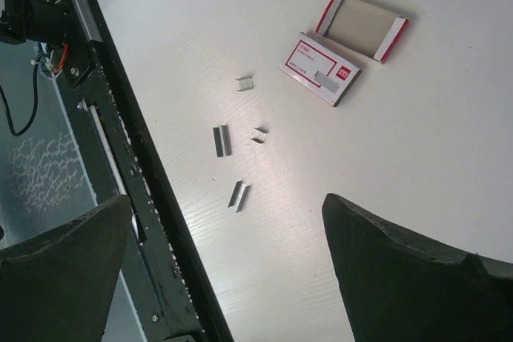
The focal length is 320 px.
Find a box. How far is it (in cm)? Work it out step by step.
Position in the image: (319, 68)
Edge pixels: (292, 49), (348, 89)
Size in the image = √((348 − 292)² + (89 − 49)²) = 69 px
True size ≈ 6.5 cm
Distance from the camera = focal length × true size ÷ size in the image = 320 × 6.5 ÷ 69 = 30.1 cm
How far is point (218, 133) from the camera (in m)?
0.369
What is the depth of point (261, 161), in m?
0.346
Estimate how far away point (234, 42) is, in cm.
35.2
